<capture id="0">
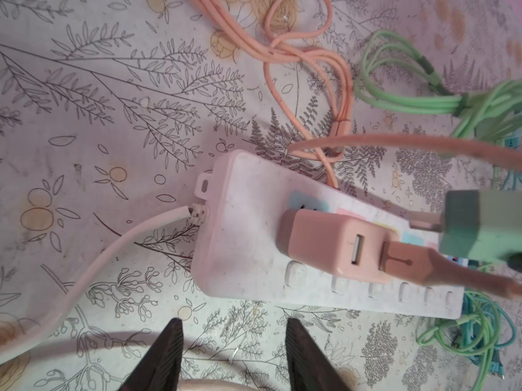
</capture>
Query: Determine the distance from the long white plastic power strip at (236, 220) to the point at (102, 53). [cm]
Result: 11.2
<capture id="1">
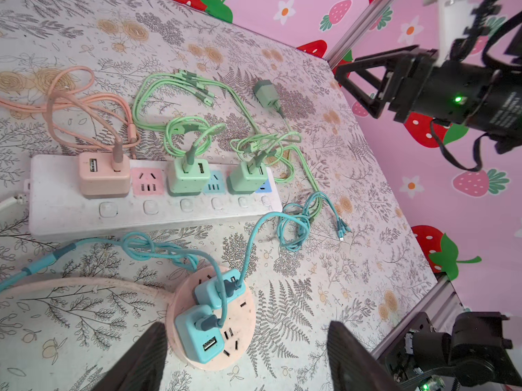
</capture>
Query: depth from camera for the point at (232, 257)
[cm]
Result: 32.3
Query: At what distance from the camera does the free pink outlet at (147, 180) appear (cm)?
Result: 26.7
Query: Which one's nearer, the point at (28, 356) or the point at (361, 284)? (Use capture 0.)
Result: point at (28, 356)
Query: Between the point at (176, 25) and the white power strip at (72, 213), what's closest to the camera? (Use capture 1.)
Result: white power strip at (72, 213)
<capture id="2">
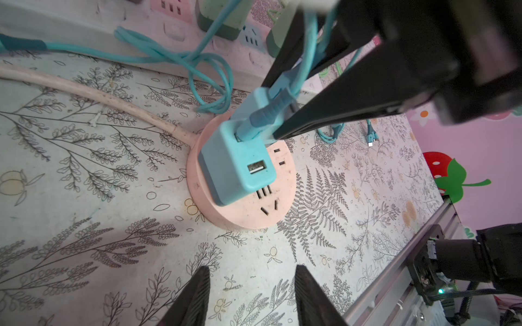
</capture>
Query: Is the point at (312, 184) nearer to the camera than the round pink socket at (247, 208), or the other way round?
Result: round pink socket at (247, 208)
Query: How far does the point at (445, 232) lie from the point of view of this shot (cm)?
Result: 44.1
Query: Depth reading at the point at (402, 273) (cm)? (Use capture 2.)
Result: 29.5
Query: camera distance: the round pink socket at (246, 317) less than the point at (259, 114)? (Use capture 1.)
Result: yes
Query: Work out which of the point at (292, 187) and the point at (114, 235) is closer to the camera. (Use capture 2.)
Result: point at (114, 235)
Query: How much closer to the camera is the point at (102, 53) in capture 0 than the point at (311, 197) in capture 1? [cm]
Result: 32.2
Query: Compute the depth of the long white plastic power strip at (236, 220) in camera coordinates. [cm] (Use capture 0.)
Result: 12.0
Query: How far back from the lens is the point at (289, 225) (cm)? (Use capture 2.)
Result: 20.0
